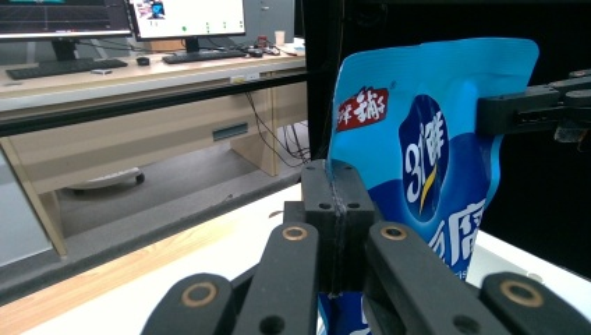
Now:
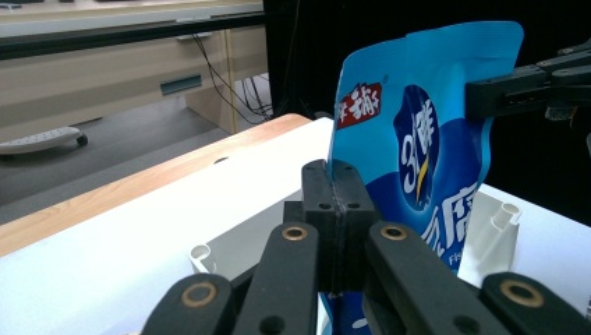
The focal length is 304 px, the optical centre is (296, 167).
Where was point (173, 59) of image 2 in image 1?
[225, 110]
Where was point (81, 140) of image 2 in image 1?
[139, 178]
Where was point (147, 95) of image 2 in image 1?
[200, 141]
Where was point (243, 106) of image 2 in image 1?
[283, 150]
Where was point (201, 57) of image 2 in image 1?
[249, 108]
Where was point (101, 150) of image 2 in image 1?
[155, 187]
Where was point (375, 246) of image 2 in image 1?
on the gripper
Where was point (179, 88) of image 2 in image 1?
[228, 134]
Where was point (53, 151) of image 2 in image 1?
[115, 187]
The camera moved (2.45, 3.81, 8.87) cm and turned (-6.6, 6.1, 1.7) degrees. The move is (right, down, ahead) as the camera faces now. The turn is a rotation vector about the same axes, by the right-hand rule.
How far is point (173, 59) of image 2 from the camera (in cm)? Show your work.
Same point in image 1: (225, 110)
Lens distortion: small
Corrected for the turn = (225, 110) rotated by (6.6, -6.1, -1.7) degrees = (185, 73)
Disparity in y = 73 - 59 = 14 px
Pixels from centre = 73 - 167 = -94 px
Depth = (focal length * move down - pixels from centre * move ahead) / disparity = (304 * 3.81 - (-94) * 8.87) / 14 = (1158.24 - (-833.78)) / 14 = 1992.02 / 14 = 142.3 cm
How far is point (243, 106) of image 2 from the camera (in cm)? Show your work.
Same point in image 1: (283, 150)
Lens distortion: small
Corrected for the turn = (283, 150) rotated by (6.6, -6.1, -1.7) degrees = (249, 115)
Disparity in y = 115 - 106 = 9 px, too small to triangulate
Estimated depth: about 191.6 cm
